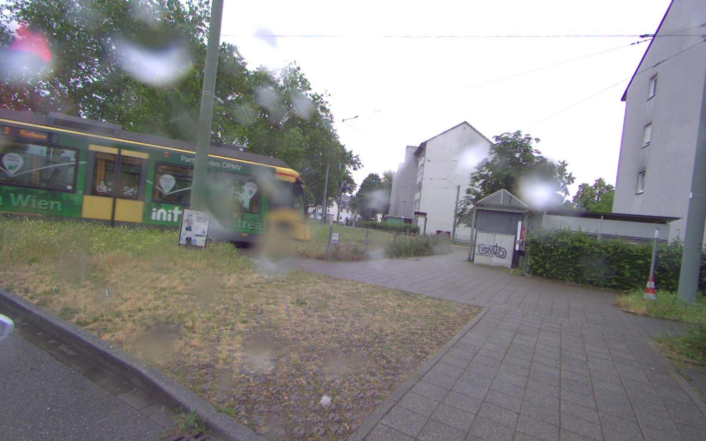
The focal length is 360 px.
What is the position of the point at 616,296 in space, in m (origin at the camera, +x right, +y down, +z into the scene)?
(7.42, 1.80, 10.27)

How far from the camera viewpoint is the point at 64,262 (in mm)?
6358

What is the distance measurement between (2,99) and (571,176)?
3015 inches

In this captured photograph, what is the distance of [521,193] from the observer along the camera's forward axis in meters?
39.3

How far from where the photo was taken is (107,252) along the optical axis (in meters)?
7.46

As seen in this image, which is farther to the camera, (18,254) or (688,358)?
(18,254)

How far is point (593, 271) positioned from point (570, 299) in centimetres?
360

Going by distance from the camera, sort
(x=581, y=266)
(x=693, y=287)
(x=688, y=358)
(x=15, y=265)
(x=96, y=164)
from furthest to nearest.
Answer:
(x=96, y=164) > (x=581, y=266) > (x=693, y=287) > (x=15, y=265) > (x=688, y=358)

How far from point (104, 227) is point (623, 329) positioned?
37.3ft

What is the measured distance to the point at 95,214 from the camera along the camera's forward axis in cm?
1081

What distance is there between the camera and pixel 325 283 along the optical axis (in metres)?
7.89

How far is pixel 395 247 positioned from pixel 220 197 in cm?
774

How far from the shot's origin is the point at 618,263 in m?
11.3

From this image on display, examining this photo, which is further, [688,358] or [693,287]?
[693,287]

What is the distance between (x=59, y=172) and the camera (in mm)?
8752

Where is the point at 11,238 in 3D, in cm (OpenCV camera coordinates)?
(-595, 13, 630)

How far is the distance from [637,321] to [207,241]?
9725mm

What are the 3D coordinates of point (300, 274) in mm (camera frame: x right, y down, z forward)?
(-1251, 986, 8477)

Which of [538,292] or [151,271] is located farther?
[538,292]

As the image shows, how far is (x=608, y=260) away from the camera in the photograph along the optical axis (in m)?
11.4

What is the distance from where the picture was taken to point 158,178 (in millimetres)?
11425

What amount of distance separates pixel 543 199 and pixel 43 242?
124 ft

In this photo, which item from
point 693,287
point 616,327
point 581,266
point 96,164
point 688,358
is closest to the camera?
point 688,358
